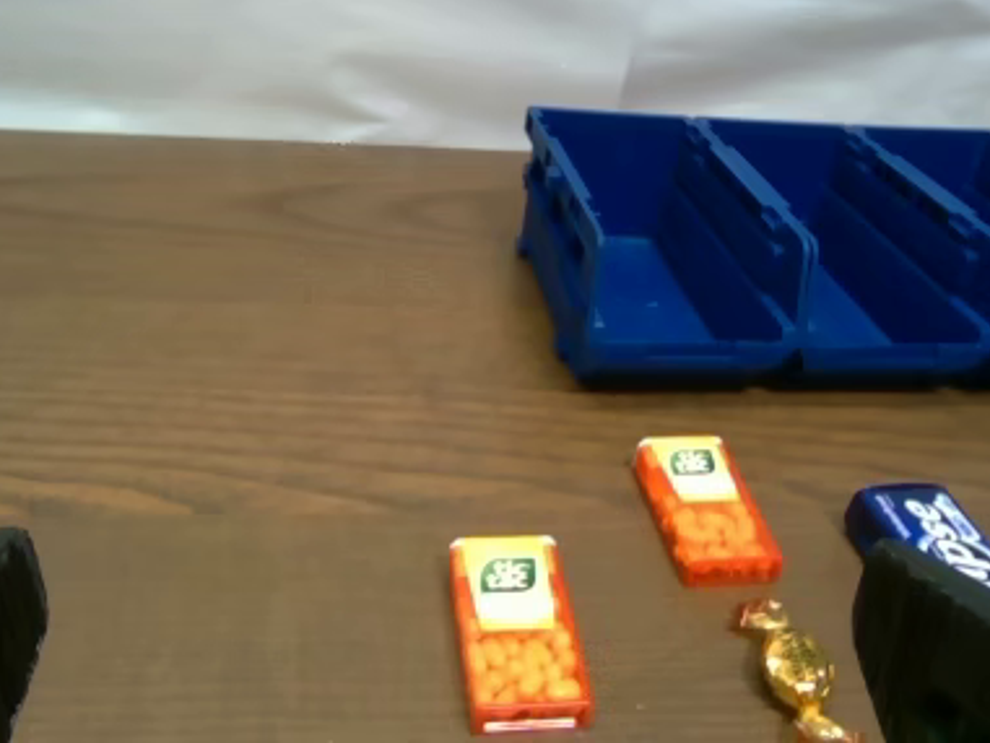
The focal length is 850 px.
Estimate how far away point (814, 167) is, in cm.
50.4
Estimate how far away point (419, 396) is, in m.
0.384
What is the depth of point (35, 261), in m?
0.450
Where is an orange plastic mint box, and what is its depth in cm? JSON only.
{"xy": [520, 650], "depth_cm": 26.4}
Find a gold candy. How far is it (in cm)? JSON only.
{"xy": [799, 668], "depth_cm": 26.5}
